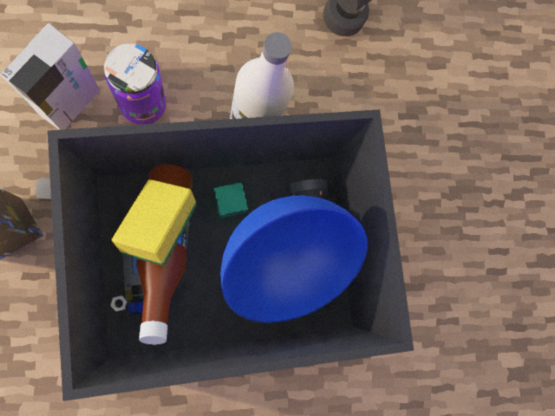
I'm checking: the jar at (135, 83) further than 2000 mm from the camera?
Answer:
No.
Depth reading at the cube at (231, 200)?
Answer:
Seen from the camera, the cube at (231, 200) lies at a depth of 772 mm.
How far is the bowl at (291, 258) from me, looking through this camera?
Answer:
The bowl at (291, 258) has a depth from the camera of 709 mm.
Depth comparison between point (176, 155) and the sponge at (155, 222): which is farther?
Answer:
In terms of distance to the camera, between point (176, 155) and the sponge at (155, 222) the larger belongs to point (176, 155).
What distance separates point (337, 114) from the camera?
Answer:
Point (337, 114) sits 631 mm from the camera.
